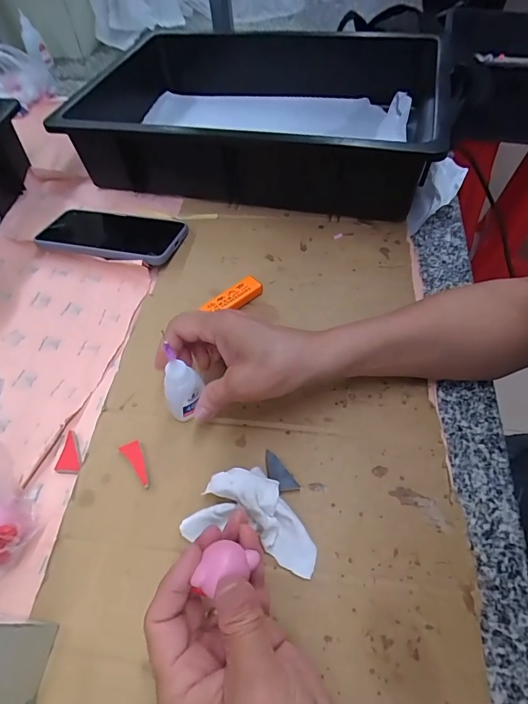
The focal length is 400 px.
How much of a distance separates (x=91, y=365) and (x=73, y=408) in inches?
1.76

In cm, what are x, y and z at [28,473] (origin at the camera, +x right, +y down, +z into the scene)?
(-18.9, 9.8, 32.0)

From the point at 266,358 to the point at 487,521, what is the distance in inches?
7.81

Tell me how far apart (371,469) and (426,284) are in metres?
0.22

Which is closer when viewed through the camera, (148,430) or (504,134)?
(148,430)

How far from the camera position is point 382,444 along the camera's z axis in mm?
320

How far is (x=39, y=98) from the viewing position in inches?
27.32

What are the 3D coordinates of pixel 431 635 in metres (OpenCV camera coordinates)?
(0.105, 0.178, 0.250)

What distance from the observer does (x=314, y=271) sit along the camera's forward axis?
431mm

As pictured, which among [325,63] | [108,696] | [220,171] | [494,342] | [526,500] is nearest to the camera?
[108,696]

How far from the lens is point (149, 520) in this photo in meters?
0.30

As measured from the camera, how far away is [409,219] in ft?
1.54

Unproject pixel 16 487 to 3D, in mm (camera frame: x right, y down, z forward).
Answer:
(-184, 101, 297)

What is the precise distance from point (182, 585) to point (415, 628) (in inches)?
6.05

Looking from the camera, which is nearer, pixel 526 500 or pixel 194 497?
pixel 194 497

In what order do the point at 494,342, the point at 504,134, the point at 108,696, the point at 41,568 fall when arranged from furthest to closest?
the point at 504,134 → the point at 494,342 → the point at 41,568 → the point at 108,696

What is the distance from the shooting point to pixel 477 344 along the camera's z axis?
0.32 m

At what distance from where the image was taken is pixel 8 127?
0.52 metres

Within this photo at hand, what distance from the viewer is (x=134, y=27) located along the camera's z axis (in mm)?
837

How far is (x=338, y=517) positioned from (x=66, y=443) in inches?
9.03

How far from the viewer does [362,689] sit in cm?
23.7

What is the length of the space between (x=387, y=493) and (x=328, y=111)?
2.003ft

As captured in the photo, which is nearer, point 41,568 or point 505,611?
point 505,611
